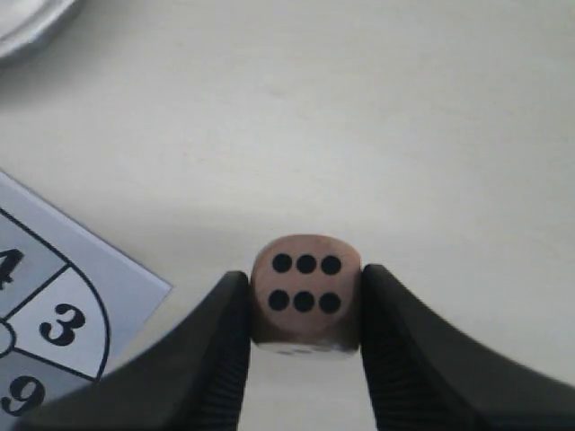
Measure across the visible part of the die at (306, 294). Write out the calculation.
True span ≈ 2.7 cm
Edge pixels: (251, 293), (360, 296)
Span in pixels = sqrt((360 - 251)^2 + (296 - 293)^2) = 109 px
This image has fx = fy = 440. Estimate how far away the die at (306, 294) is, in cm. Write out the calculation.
Depth = focal length * true span / span in pixels = 440 * 2.7 / 109 = 10.9 cm
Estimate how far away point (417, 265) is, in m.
0.282
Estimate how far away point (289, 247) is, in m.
0.113
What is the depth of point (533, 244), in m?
0.297
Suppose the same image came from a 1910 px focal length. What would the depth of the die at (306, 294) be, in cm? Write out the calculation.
Depth = focal length * true span / span in pixels = 1910 * 2.7 / 109 = 47.3 cm
